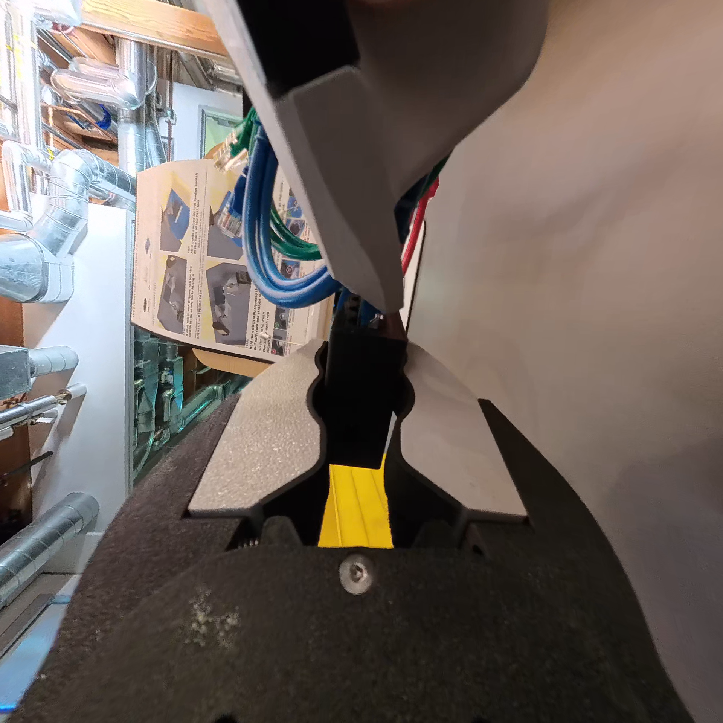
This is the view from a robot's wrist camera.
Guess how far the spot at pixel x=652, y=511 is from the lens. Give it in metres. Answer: Approx. 0.124 m
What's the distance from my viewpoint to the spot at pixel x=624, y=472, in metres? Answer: Approx. 0.136 m
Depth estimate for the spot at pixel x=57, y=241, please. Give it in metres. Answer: Approx. 2.210 m
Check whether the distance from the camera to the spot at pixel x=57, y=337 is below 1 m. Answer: No
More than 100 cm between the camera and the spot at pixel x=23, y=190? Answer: Yes
